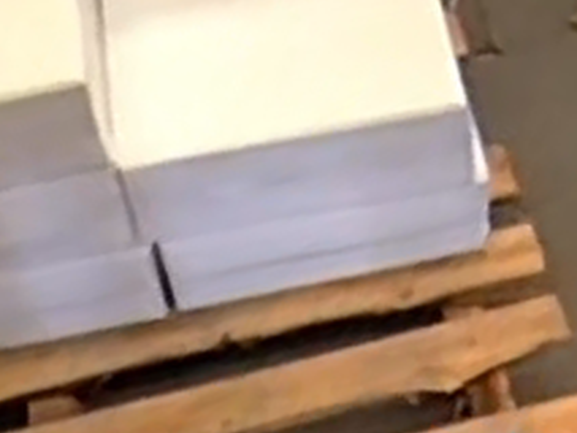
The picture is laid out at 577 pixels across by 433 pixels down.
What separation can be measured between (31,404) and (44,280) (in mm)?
134

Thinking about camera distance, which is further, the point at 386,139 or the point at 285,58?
the point at 285,58

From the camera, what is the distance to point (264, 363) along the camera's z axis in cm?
152.8

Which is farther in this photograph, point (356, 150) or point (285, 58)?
point (285, 58)

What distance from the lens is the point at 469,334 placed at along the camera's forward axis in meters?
1.465

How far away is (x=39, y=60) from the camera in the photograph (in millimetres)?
1555

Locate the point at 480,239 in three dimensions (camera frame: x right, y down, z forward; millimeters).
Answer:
(191, 23, 1515)

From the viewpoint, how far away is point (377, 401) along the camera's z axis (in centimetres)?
146.0

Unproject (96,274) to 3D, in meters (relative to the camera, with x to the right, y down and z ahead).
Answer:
(-0.181, 0.055, 1.458)

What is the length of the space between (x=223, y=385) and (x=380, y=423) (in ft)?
0.519

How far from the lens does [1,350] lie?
150.7 centimetres

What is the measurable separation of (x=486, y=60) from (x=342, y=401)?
58.9 centimetres

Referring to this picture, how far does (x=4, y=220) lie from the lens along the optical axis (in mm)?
1395

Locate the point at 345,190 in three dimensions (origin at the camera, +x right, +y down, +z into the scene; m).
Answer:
(0.053, -0.024, 1.434)

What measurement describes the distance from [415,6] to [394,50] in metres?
0.048

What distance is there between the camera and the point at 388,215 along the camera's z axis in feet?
4.795

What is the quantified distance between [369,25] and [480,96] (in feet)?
1.274

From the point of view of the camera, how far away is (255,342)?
1.515 m

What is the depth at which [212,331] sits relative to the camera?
4.919 ft

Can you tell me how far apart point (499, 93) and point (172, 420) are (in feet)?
2.247
